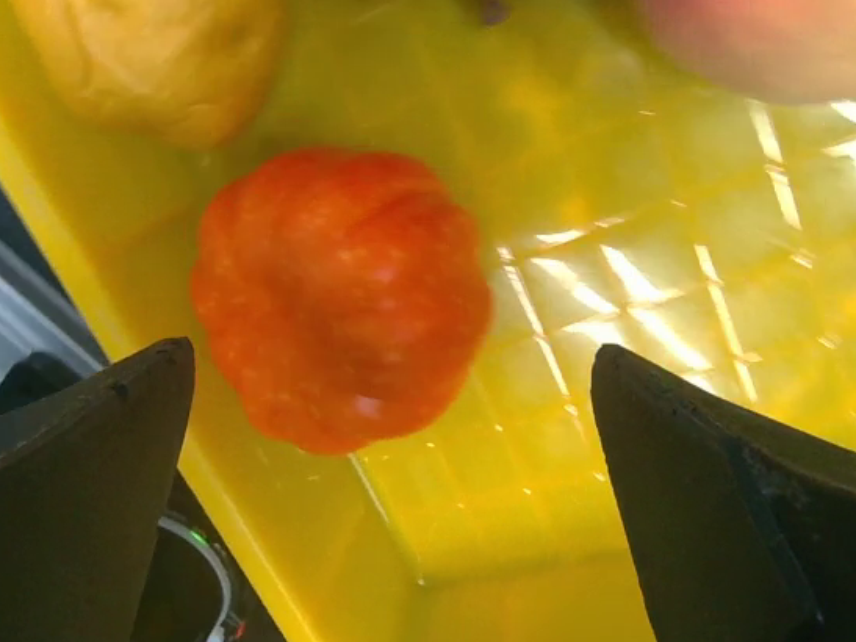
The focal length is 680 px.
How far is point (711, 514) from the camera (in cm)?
9.4
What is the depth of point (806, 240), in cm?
18.9
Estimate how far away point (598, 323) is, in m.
0.209
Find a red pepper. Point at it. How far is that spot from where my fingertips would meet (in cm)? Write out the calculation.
Where the fingertips would meet: pixel (388, 360), depth ≈ 14.9 cm
Red pepper: pixel (340, 295), depth ≈ 15.9 cm
Forward = object depth − fingertip depth = 15.9 − 14.9 = 1.0 cm
Right of the fingertips ≈ -1.1 cm
Down from the fingertips ≈ -1.4 cm
Total distance = √(forward² + right² + down²) = √(1.0² + (-1.1)² + (-1.4)²) = 2.0 cm
